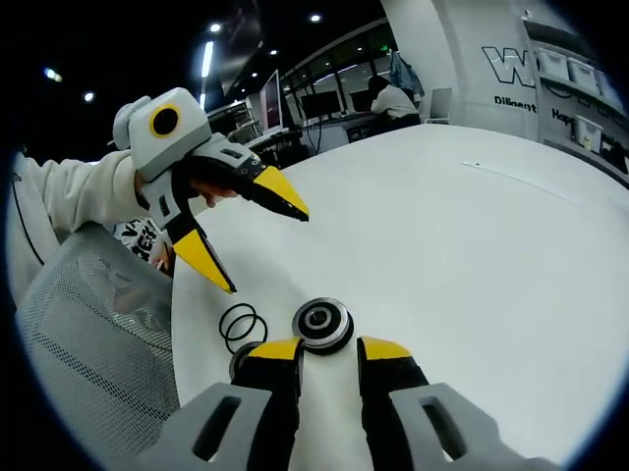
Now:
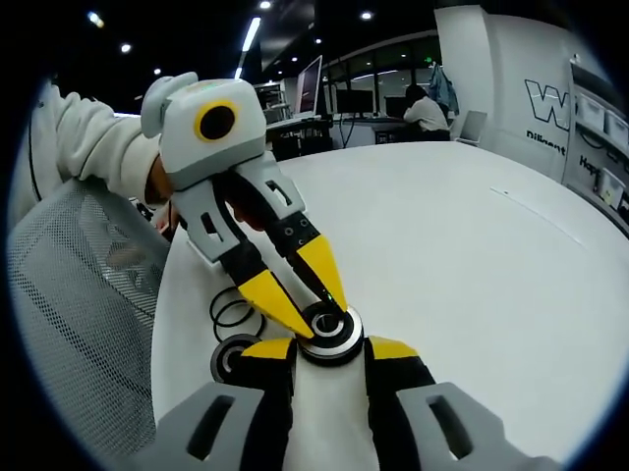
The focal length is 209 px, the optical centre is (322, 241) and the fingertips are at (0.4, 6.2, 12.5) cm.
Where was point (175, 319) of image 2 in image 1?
[189, 344]
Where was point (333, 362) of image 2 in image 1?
[327, 351]
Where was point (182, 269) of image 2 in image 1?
[188, 298]
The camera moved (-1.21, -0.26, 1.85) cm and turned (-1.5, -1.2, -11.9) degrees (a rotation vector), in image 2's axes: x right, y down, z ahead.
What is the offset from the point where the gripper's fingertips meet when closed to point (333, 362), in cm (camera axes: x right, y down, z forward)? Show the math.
Same point in image 1: (327, 351)
Lens distortion: too large to triangulate
Estimated depth ≈ 11.2 cm
Right of the camera ≈ 0.7 cm
Down from the camera ≈ 7.5 cm
Offset = (right, down, depth) - fingertips = (0.7, 7.5, 11.2) - (0.4, 6.2, 12.5) = (0.3, 1.3, -1.3) cm
Between the fingers? maybe
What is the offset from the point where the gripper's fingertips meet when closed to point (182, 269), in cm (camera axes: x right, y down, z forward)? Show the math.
Same point in image 1: (188, 298)
Lens distortion: too large to triangulate
Estimated depth ≈ 20.8 cm
Right of the camera ≈ -16.8 cm
Down from the camera ≈ 3.4 cm
Offset = (right, down, depth) - fingertips = (-16.8, 3.4, 20.8) - (0.4, 6.2, 12.5) = (-17.2, -2.8, 8.3) cm
Between the fingers? no
